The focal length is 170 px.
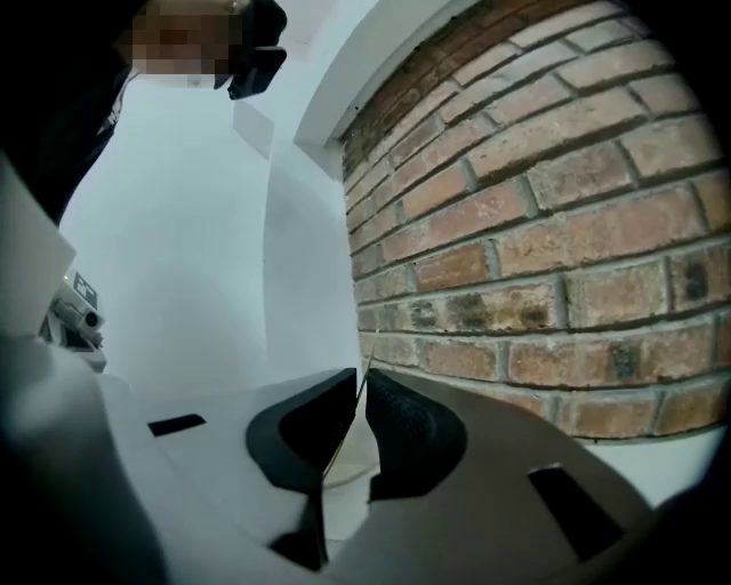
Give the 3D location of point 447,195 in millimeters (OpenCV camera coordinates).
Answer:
(114, -129, 208)

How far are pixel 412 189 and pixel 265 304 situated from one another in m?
0.347

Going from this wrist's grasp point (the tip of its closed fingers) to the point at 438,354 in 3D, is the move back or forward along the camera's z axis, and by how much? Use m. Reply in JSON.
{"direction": "forward", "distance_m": 0.120}

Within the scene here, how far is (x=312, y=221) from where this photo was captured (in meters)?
0.393

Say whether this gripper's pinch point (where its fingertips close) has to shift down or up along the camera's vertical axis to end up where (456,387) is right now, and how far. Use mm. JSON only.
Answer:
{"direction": "down", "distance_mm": 81}

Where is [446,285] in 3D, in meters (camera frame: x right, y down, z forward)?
(0.109, -0.006, 0.217)

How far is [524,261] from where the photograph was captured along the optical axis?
0.138 m

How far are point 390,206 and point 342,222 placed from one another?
0.167 meters

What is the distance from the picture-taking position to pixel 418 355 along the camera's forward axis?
0.255 m

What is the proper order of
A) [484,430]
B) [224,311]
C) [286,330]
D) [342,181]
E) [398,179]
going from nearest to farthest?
1. [484,430]
2. [398,179]
3. [286,330]
4. [224,311]
5. [342,181]

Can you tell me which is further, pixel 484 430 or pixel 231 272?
pixel 231 272

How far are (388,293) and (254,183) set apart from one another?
22.53 inches

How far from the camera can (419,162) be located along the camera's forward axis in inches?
9.37

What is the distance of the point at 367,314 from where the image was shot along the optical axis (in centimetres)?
36.5

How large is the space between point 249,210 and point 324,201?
10.08 inches

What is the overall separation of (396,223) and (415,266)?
8.8 cm

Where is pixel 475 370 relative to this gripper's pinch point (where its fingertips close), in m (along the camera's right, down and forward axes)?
(0.145, 0.048, 0.074)

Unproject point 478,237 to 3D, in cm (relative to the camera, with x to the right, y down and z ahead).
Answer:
(13.5, -6.3, 17.9)

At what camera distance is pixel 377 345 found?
1.107 feet

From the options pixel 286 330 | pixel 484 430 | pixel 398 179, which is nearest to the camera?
pixel 484 430

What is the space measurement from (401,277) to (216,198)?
0.594 metres

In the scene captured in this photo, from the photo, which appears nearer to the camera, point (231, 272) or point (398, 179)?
point (398, 179)

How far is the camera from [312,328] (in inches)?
14.01

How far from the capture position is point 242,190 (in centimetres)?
44.5

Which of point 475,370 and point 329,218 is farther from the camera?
point 329,218

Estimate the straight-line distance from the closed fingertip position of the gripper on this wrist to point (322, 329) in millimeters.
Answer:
275

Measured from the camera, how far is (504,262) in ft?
0.512
